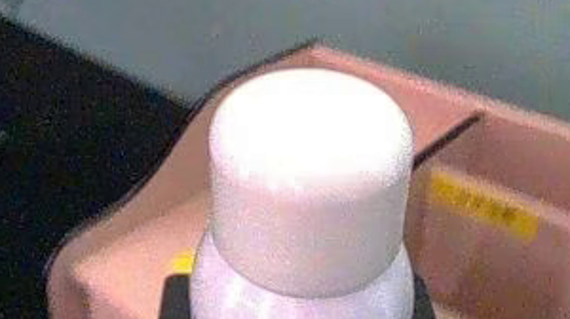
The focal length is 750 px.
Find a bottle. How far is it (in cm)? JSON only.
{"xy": [304, 268], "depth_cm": 11.3}
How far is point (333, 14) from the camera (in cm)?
52.6
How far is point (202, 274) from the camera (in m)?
0.13
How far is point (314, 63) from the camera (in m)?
0.43
